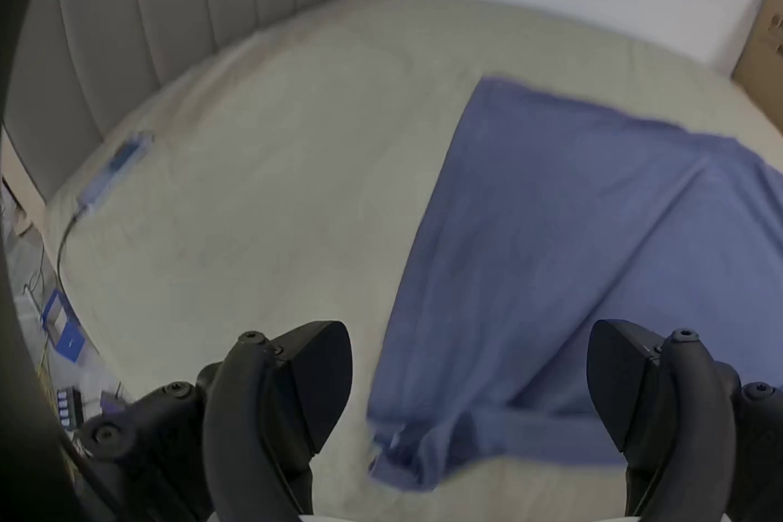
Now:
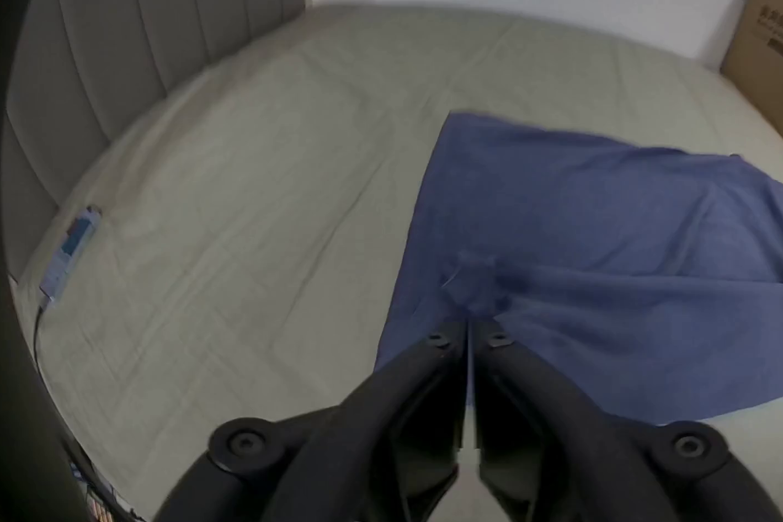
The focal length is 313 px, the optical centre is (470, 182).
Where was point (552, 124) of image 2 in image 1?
[568, 94]
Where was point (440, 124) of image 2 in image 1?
[474, 84]
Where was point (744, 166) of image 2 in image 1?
[738, 147]
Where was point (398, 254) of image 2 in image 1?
[437, 166]
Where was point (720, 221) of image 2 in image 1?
[712, 185]
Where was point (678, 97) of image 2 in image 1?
[686, 90]
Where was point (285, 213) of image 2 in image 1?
[340, 134]
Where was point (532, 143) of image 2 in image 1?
[550, 105]
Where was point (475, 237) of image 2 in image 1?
[501, 161]
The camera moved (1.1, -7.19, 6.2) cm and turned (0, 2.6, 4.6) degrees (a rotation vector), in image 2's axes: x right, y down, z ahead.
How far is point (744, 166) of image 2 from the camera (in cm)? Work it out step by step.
In image 1: (738, 147)
Lens distortion: too large to triangulate
Depth ≈ 37.1 cm
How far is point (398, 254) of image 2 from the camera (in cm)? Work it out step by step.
In image 1: (437, 166)
Lens distortion: small
Without the rotation = (437, 166) rotated by (0, -2.6, -4.6) degrees = (421, 169)
Shift in y = 169 − 254 = -85 px
Pixels from centre = 169 − 182 = -13 px
Depth = (focal length × move down − pixels from centre × move ahead) ÷ shift = (313 × (-7.19) − (-13) × 6.2) ÷ (-85) = (-2250.47 − (-80.6)) ÷ (-85) = -2169.87 ÷ (-85) = 25.5 cm
